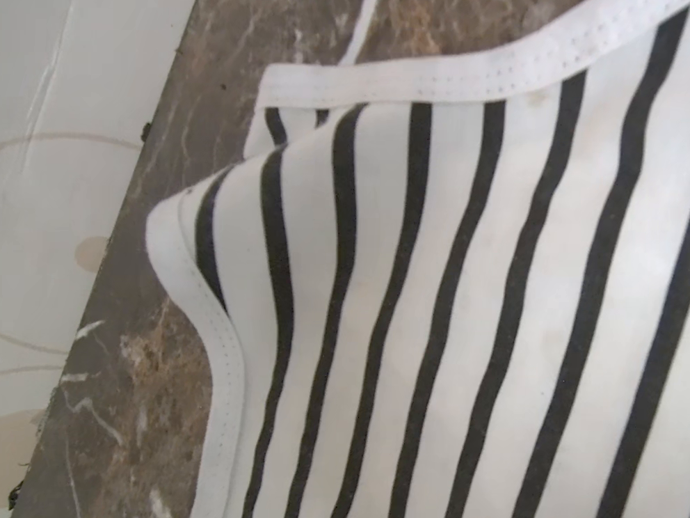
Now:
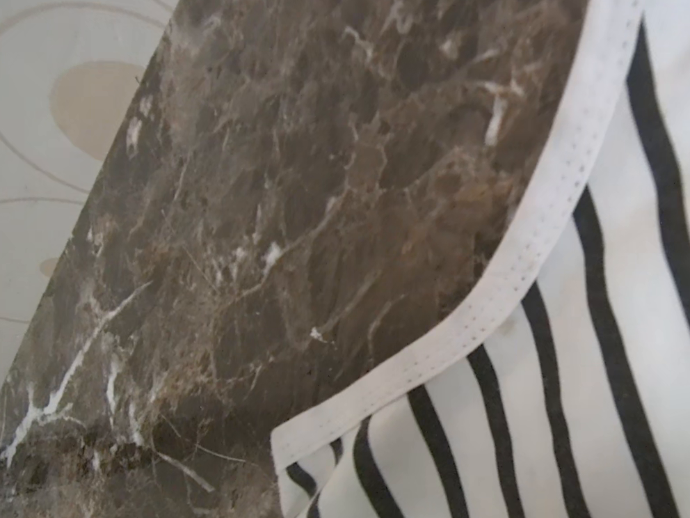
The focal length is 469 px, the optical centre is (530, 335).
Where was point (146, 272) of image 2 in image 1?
out of view
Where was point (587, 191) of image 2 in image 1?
moved
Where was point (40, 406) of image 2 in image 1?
out of view
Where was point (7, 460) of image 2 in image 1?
out of view
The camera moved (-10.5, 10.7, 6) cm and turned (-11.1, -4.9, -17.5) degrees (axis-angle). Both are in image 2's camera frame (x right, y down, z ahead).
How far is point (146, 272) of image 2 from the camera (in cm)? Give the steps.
Match in image 1: out of view, so can't triangulate
Depth ≈ 20.0 cm
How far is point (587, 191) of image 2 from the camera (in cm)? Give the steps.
Match in image 1: it moved, so can't triangulate
Depth ≈ 10.3 cm
